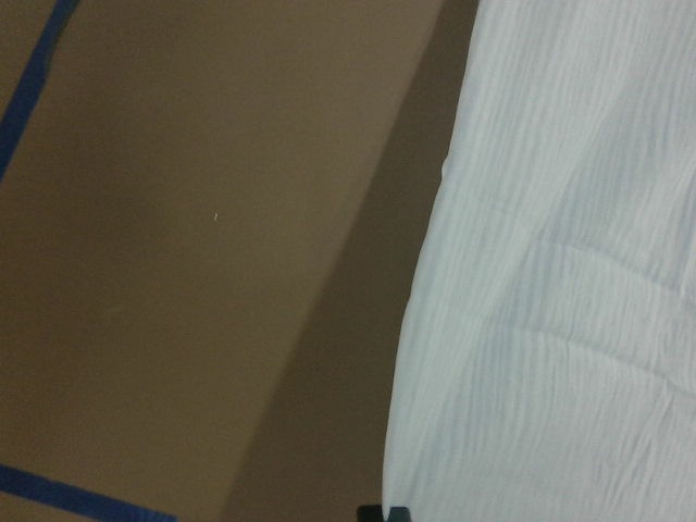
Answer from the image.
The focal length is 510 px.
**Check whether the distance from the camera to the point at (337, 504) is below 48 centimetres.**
yes

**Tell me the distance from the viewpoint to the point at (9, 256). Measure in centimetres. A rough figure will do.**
approximately 22 centimetres

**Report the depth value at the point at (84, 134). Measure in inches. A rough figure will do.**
approximately 9 inches

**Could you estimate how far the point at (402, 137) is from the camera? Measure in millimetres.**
approximately 255 millimetres

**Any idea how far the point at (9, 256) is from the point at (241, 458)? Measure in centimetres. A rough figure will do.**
approximately 14 centimetres

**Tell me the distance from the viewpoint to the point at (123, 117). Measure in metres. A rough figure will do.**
approximately 0.24 metres

